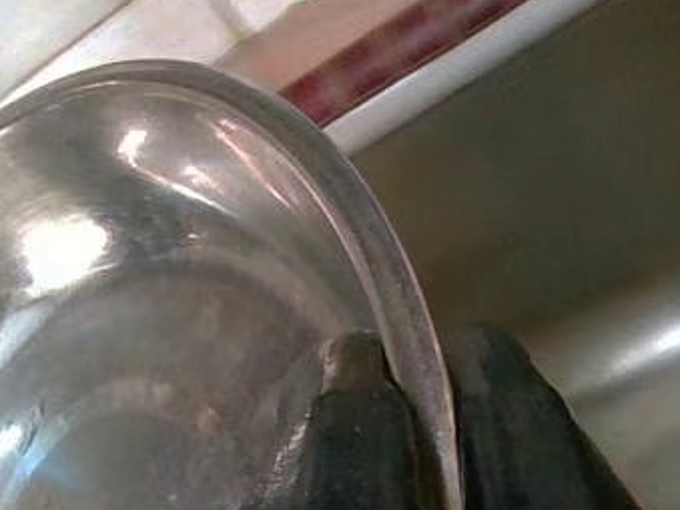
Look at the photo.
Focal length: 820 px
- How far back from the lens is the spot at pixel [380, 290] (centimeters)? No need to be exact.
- about 9 cm
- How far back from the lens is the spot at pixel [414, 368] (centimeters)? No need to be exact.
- about 8 cm
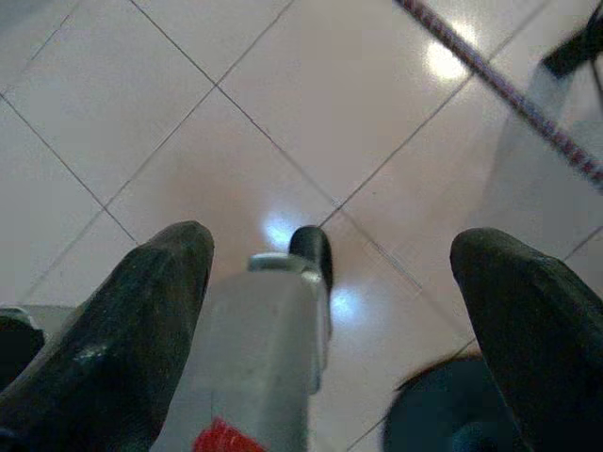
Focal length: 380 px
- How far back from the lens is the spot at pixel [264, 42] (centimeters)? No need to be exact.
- about 61 cm
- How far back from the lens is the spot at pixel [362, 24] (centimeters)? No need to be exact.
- about 59 cm
